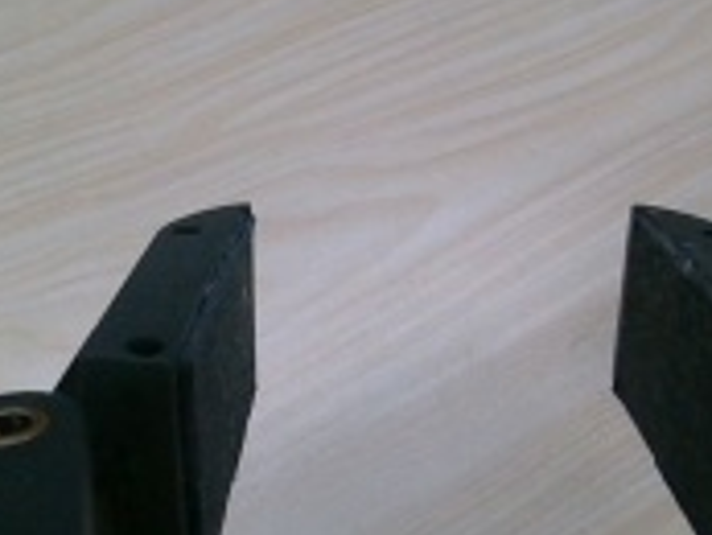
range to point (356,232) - 249mm
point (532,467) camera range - 211mm
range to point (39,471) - 69mm
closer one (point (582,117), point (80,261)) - point (80,261)
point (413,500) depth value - 204mm
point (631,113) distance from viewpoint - 290mm
